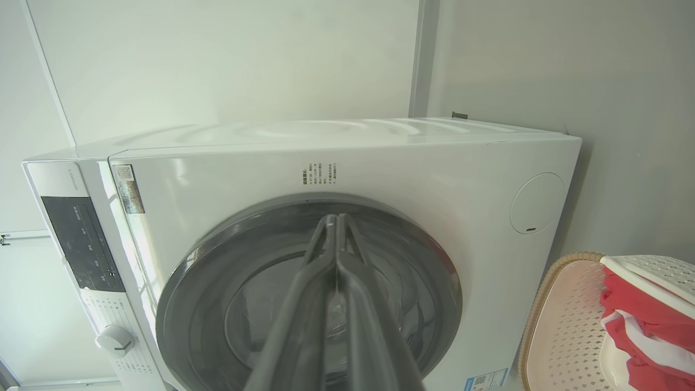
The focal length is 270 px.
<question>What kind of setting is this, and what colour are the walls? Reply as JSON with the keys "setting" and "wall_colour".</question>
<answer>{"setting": "laundry area", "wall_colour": "pale grey or white"}</answer>
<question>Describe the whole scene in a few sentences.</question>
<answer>A white washing machine with a round, dark-rimmed door fills most of the view, and its control panel with a dial is on the left. The dark jaws of a gripper reach up in front of the door. At the lower right, a light-coloured basket with holes in it holds red and white fabric.</answer>
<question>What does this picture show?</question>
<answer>A white front-loading washing machine appears turned on its side in the view, with a dark gripper in front of its round door and a basket of red and white cloth nearby.</answer>
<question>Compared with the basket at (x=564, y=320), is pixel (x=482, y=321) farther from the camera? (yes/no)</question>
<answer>Yes</answer>
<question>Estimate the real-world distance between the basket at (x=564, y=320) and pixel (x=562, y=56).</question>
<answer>About 480 millimeters.</answer>
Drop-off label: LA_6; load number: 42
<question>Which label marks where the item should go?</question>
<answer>The item should go to LA_6.</answer>
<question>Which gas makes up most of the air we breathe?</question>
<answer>Nitrogen</answer>
